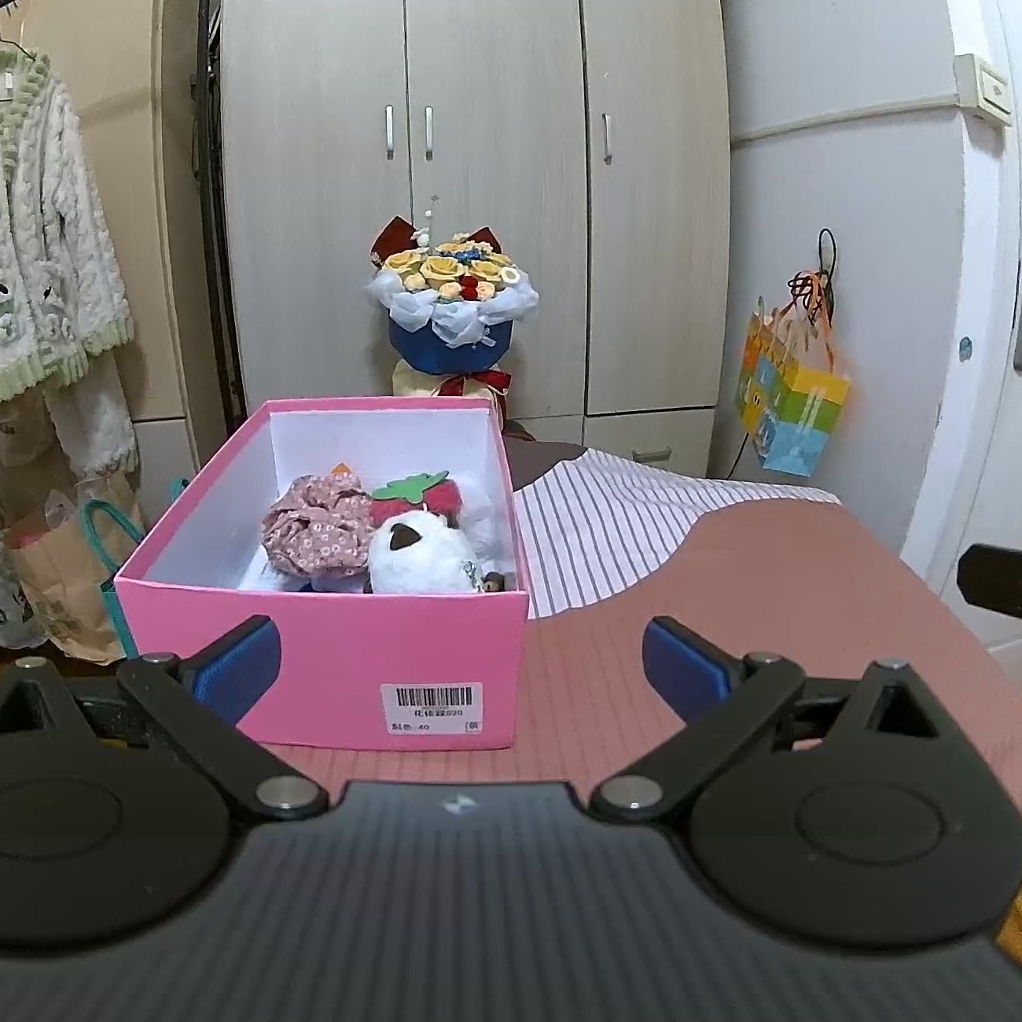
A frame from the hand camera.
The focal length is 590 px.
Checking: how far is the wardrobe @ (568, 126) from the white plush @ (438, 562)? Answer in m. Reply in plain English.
Between the wardrobe @ (568, 126) and the white plush @ (438, 562), the distance is 0.992 meters.
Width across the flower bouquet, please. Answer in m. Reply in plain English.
To fit around the flower bouquet, the fingers should spread 0.261 meters.
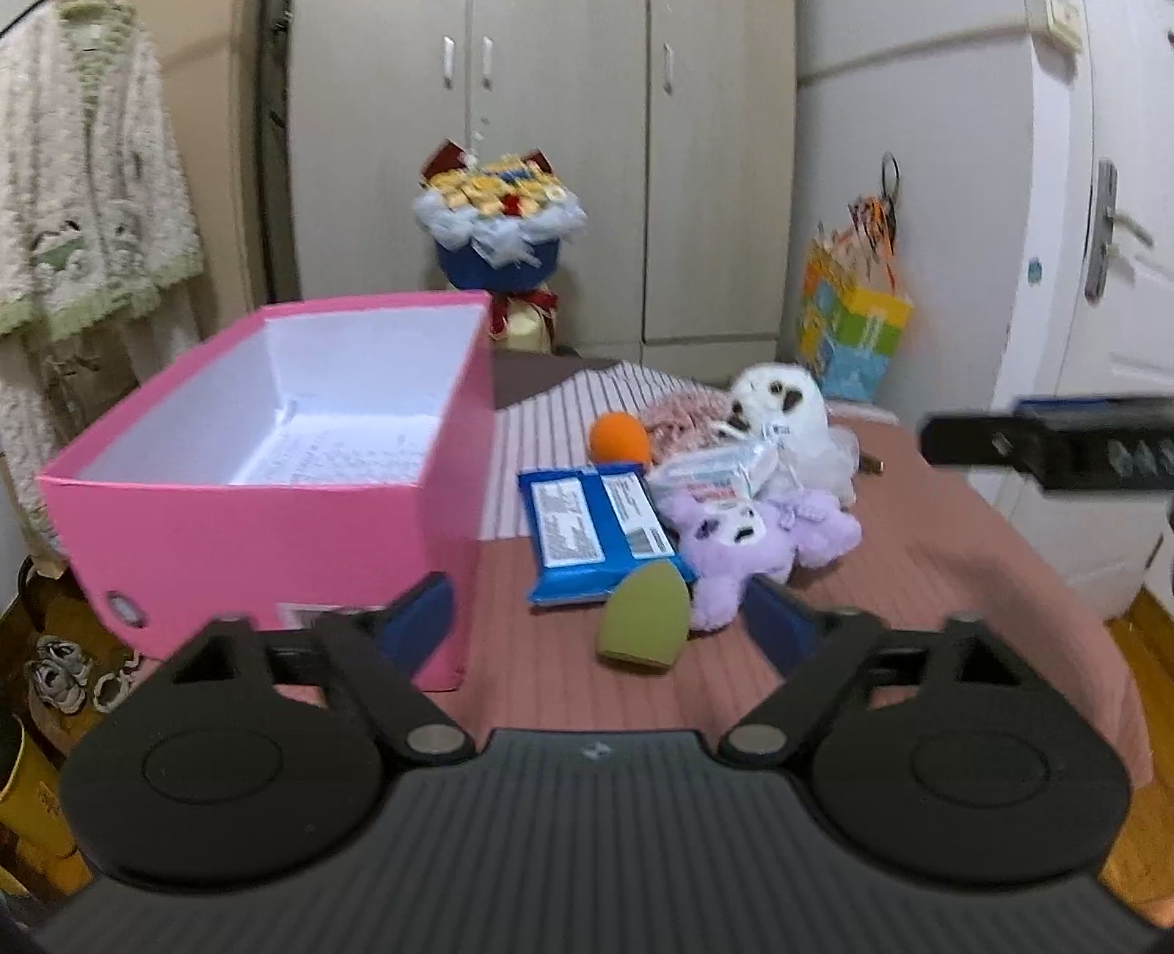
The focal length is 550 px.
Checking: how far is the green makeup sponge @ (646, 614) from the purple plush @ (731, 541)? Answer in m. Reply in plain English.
Between the green makeup sponge @ (646, 614) and the purple plush @ (731, 541), the distance is 0.066 meters.
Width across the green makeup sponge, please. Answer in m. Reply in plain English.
To fit around the green makeup sponge, the fingers should spread 0.037 meters.
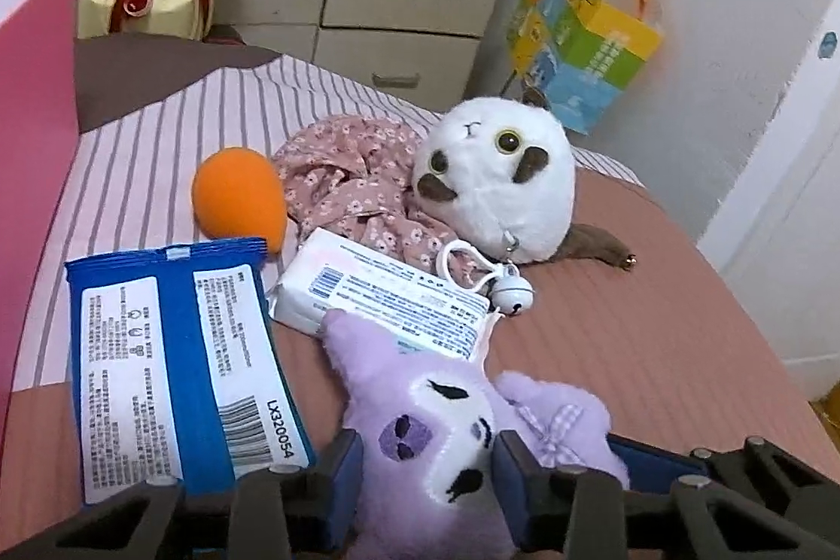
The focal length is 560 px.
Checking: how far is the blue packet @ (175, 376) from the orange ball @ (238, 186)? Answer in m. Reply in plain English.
Between the blue packet @ (175, 376) and the orange ball @ (238, 186), the distance is 0.091 meters.
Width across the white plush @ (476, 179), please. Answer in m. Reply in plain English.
To fit around the white plush @ (476, 179), the fingers should spread 0.074 meters.
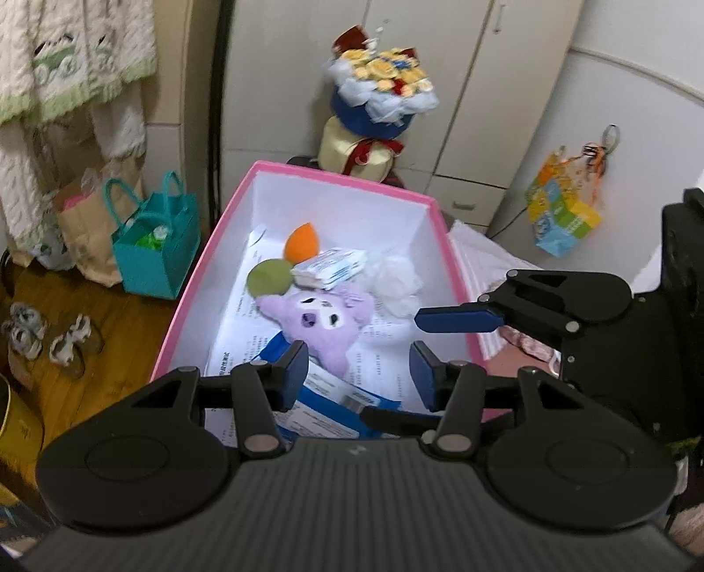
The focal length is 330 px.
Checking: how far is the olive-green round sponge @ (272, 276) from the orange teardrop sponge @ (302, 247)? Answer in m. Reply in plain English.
Between the olive-green round sponge @ (272, 276) and the orange teardrop sponge @ (302, 247), the distance is 0.054 meters.
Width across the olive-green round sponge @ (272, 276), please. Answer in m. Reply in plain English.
To fit around the olive-green round sponge @ (272, 276), the fingers should spread 0.046 meters.
